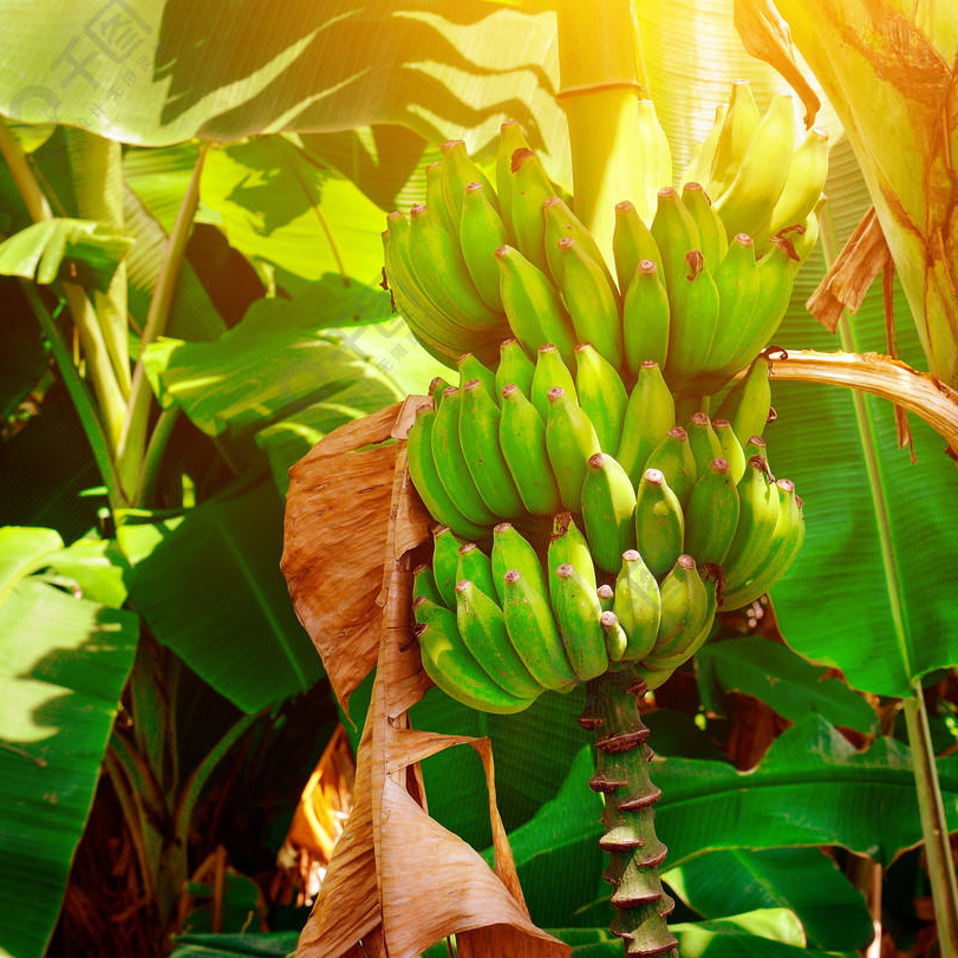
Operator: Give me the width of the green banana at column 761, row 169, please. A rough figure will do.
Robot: 0.04 meters
